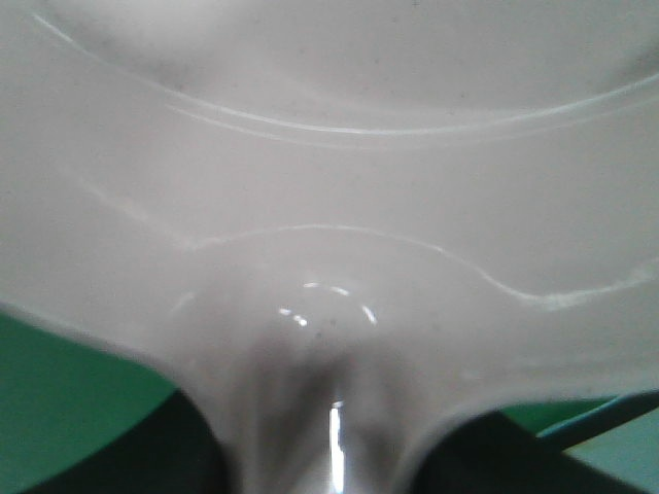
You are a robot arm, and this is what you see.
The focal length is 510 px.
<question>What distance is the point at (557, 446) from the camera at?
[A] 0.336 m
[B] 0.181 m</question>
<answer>B</answer>
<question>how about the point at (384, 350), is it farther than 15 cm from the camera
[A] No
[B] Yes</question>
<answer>A</answer>
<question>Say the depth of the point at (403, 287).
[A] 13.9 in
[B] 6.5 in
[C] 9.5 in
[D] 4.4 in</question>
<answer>D</answer>
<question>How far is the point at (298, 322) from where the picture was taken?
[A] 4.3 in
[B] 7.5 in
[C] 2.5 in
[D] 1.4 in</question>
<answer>A</answer>
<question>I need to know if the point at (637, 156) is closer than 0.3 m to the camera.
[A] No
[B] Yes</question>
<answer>B</answer>
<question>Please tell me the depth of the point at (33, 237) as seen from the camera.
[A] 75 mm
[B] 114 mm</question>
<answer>B</answer>
